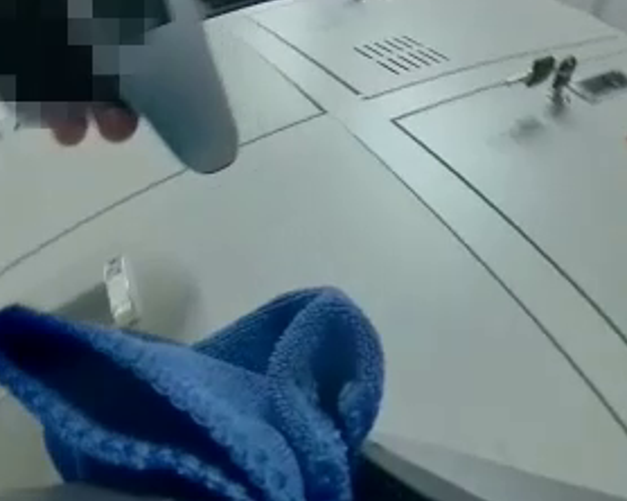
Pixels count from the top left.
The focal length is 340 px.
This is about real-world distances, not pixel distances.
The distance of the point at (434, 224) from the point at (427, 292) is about 4 centimeters.
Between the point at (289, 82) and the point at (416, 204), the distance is 16 centimeters.
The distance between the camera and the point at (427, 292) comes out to 14 centimeters.
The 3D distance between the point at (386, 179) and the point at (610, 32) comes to 45 centimeters.
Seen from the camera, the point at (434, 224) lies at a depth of 16 centimeters.
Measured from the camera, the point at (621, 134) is 19 centimeters away.
